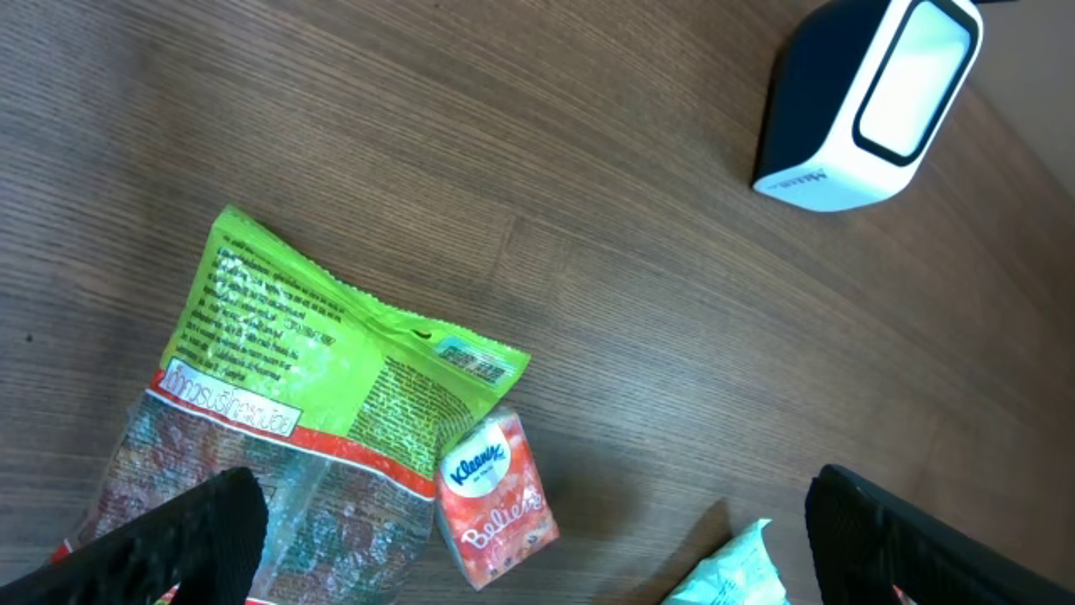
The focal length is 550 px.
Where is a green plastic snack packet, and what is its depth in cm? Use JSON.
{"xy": [319, 387], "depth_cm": 20.9}
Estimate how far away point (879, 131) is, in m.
0.314
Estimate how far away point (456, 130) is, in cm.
26.5
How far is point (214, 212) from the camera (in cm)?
22.0
